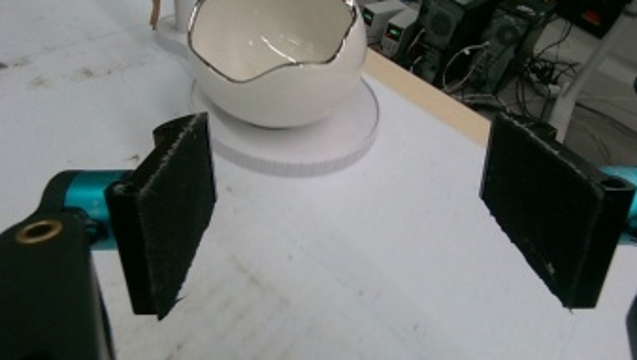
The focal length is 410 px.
- What's the depth of the point at (85, 61) in this frame?
A: 54.7 cm B: 81.2 cm C: 36.9 cm
- C: 36.9 cm
- What's the depth of the point at (564, 338) in this frame?
A: 13.6 cm B: 50.3 cm C: 26.1 cm
- C: 26.1 cm
- What's the depth of the point at (436, 244) in this frame?
A: 14.4 cm B: 60.0 cm C: 29.4 cm D: 7.1 cm
- C: 29.4 cm
- What's the depth of the point at (560, 91) in this frame?
A: 164.4 cm B: 782.4 cm C: 358.7 cm D: 75.4 cm
- A: 164.4 cm
- What's the depth of the point at (617, 325) in this frame?
A: 27.4 cm B: 119.0 cm C: 248.0 cm D: 57.1 cm
- A: 27.4 cm
- What's the depth of the point at (622, 17) in this frame?
A: 282.2 cm B: 588.1 cm C: 135.4 cm D: 65.0 cm
- C: 135.4 cm
